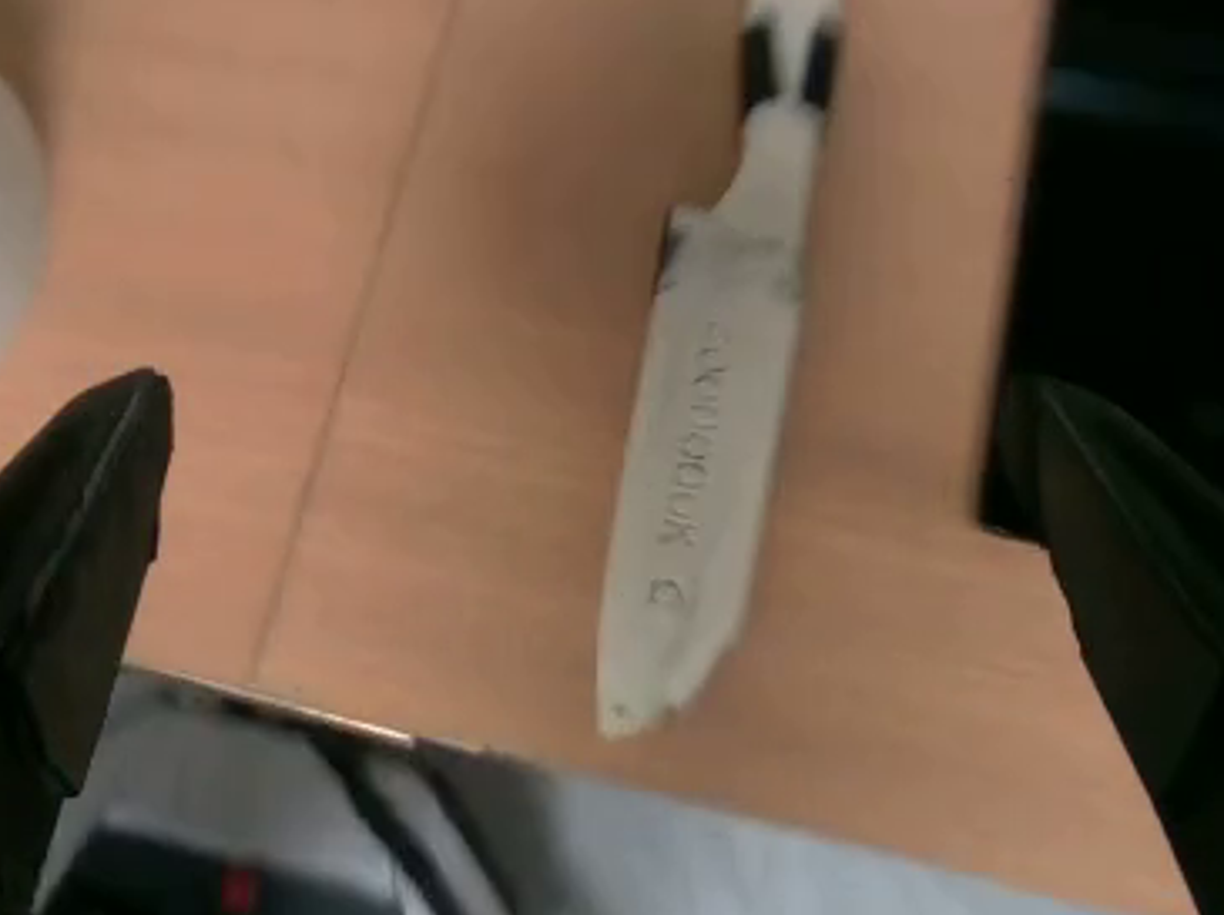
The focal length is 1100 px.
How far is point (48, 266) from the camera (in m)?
0.35
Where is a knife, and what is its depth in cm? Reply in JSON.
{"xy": [722, 346], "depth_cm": 31.0}
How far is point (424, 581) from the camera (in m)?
0.31
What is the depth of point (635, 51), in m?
0.34
